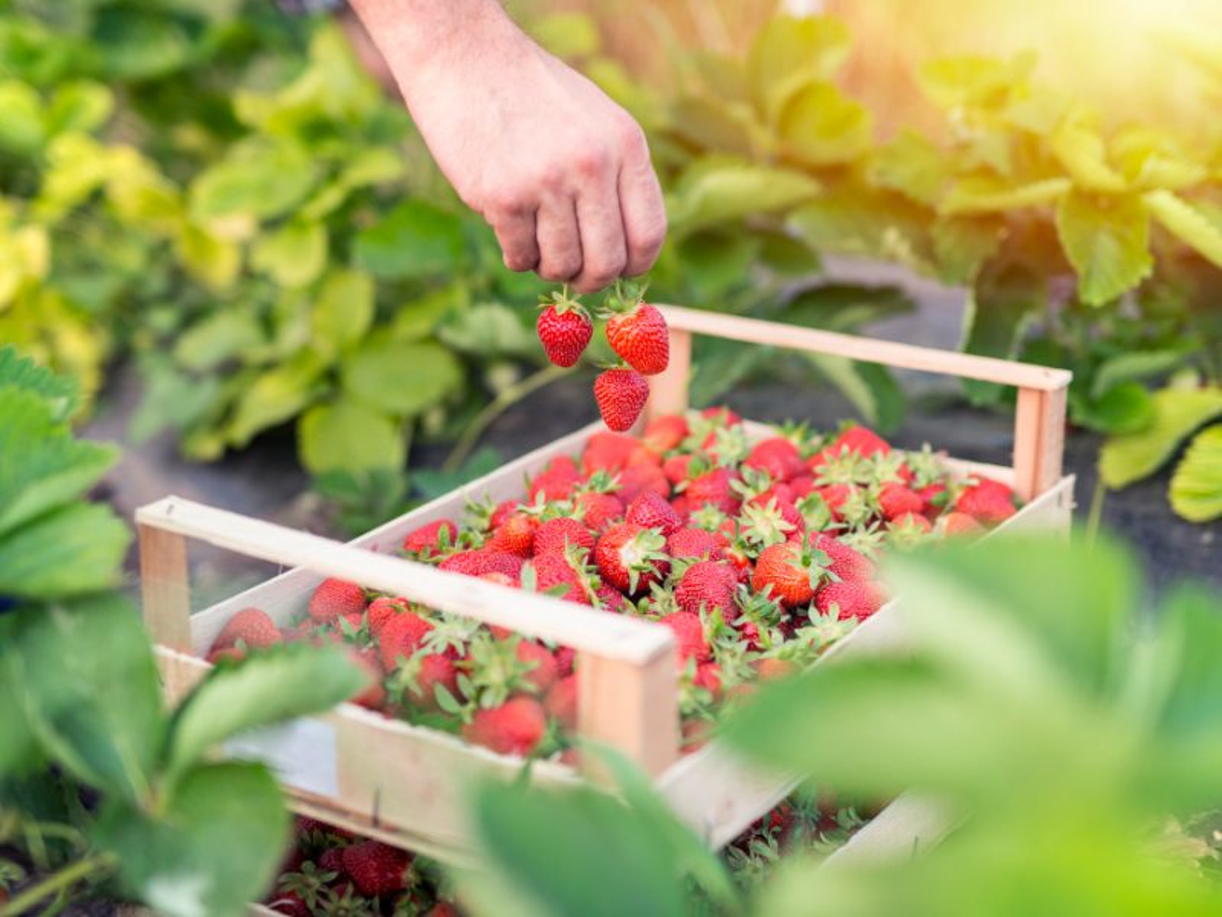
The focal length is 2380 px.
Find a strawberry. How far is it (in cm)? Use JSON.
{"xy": [637, 332], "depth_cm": 123.1}
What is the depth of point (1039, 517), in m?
1.34
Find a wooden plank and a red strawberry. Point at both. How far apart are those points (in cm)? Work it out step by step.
Wooden plank: at (416, 580), depth ≈ 102.6 cm
Red strawberry: at (509, 726), depth ≈ 105.3 cm
Offset across the image ≈ 7.7 cm
Depth offset = 105.3 - 102.6 = 2.7 cm
Straight-line distance = √(offset across the image² + depth offset²) = √(7.7² + 2.7²) = 8.2 cm
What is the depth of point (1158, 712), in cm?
83.4
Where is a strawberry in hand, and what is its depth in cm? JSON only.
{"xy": [564, 327], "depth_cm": 123.3}
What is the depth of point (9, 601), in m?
1.01
